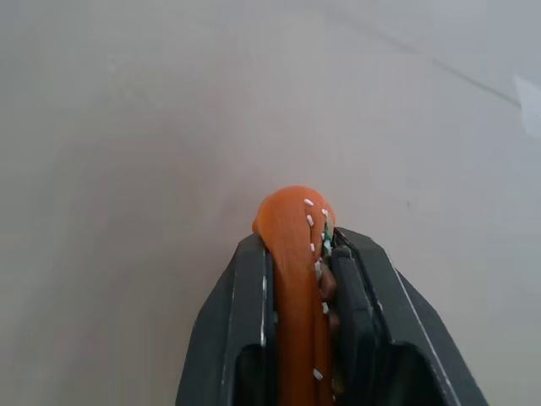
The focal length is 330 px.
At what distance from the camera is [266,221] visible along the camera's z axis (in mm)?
83

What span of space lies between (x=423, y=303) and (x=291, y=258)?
0.028m

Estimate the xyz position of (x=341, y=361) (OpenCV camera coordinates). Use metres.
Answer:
(0.015, 0.032, 0.066)

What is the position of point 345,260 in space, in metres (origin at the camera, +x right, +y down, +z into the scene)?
(0.018, 0.013, 0.074)

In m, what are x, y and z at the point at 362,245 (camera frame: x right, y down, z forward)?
(0.023, 0.010, 0.079)

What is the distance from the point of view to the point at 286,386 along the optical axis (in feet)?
0.217

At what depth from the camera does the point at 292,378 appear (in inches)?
2.60

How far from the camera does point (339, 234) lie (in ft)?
0.295

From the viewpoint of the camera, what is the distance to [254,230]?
0.293 ft

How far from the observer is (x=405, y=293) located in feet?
0.219

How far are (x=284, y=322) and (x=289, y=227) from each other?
0.022 m

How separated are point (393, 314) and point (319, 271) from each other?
1.8 cm

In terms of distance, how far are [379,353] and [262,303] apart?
2.2 cm

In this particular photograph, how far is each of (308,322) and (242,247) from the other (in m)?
0.025

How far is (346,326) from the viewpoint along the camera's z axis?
0.207 ft

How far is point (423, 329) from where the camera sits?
59mm

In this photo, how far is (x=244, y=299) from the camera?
0.063 meters
